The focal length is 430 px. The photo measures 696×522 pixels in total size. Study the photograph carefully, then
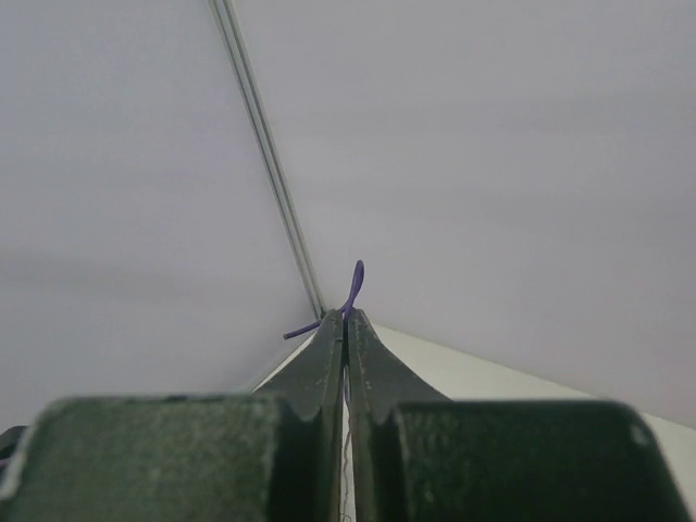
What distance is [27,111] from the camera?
0.64m

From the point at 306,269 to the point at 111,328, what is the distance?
0.51m

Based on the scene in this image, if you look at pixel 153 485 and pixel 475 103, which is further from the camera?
pixel 475 103

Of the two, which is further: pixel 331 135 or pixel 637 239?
pixel 331 135

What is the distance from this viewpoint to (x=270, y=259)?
3.599 feet

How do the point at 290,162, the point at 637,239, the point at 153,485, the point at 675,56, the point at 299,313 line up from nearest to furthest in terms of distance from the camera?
the point at 153,485
the point at 675,56
the point at 637,239
the point at 290,162
the point at 299,313

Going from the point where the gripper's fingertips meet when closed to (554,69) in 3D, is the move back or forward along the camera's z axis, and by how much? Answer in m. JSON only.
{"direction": "forward", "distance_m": 0.410}

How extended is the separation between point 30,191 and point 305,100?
0.51 m

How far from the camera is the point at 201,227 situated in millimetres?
922

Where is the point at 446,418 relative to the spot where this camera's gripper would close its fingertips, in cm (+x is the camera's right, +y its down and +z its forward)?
(0.9, -0.6, -11.7)

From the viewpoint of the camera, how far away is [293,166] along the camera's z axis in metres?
1.00

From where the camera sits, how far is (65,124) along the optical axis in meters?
0.68

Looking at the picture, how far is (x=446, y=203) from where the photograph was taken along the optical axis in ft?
2.59

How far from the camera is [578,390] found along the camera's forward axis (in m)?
0.83

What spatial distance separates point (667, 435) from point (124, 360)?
101.3cm

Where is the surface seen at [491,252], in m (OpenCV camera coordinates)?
(0.264, -0.026, 0.789)

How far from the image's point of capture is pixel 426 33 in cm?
63.6

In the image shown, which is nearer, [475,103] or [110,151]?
[475,103]

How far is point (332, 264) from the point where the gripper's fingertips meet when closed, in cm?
96.9

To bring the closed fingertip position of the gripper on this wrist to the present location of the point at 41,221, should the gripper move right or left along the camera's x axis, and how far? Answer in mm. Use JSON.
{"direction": "left", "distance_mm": 501}

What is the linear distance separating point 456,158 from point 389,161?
0.14 m

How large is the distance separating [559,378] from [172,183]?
2.855 feet

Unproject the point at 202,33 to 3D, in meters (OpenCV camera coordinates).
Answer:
(-0.289, -0.461, 0.829)

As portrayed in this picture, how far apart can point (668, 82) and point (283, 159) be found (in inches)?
29.19

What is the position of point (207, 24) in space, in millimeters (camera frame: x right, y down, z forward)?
(-281, -480, 831)

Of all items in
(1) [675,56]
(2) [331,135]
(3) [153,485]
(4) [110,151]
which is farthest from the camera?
(2) [331,135]

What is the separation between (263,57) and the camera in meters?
0.87
